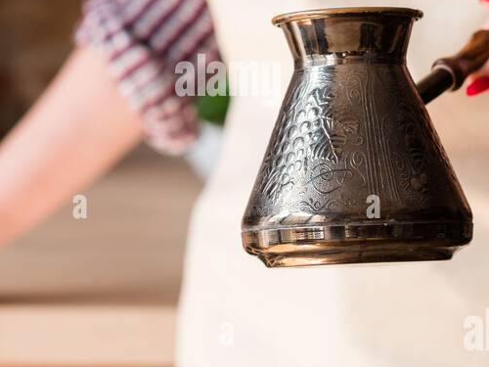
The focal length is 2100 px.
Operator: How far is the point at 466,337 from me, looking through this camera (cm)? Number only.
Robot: 128.3
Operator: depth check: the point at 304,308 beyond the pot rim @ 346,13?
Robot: yes
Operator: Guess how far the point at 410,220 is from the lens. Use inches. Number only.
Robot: 35.0
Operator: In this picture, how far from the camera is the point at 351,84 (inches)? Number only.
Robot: 36.1
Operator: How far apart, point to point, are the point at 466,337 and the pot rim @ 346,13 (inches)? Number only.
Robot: 16.5
